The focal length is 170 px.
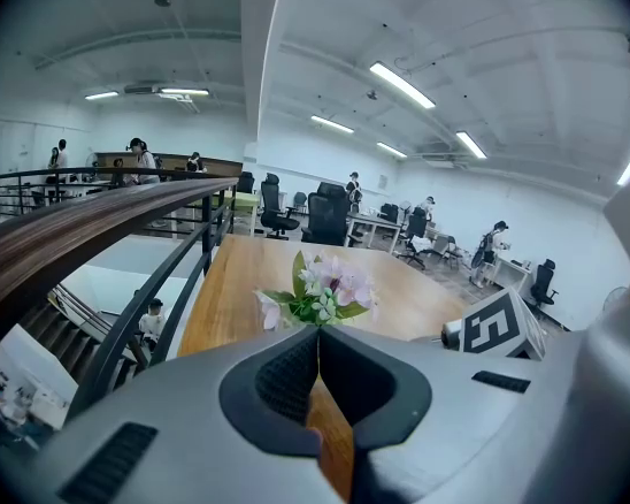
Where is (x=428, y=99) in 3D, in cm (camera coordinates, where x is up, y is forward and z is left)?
(227.3, 177.8, -170.9)

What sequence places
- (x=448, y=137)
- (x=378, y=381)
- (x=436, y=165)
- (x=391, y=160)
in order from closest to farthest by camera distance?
(x=378, y=381)
(x=448, y=137)
(x=436, y=165)
(x=391, y=160)

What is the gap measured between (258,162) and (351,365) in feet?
18.469

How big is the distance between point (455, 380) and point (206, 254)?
1.079m

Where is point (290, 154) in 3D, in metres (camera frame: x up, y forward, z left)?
(2.997, 4.872, 0.769)

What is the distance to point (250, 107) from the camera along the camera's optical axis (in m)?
2.149

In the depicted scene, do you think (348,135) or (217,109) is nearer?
(217,109)

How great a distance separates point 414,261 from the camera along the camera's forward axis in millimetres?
3697

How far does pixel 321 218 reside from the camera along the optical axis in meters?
1.975

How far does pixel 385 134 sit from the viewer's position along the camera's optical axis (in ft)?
15.130

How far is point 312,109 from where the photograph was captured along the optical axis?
3.944 meters

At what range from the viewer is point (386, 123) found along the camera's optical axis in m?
4.065

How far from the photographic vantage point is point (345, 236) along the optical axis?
7.003 ft

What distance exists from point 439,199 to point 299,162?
15.278 ft

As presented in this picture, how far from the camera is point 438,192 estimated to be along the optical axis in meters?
4.748

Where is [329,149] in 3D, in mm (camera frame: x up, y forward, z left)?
(3353, 5105, -467)

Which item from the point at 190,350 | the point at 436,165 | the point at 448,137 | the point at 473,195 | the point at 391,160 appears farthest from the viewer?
the point at 391,160

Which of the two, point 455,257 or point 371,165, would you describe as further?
point 371,165

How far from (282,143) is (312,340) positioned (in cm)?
578.9

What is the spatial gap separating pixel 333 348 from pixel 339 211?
2.054 meters

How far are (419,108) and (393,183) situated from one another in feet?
10.099

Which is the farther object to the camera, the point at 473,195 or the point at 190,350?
the point at 473,195

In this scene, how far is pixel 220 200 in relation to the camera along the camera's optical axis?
1.884m
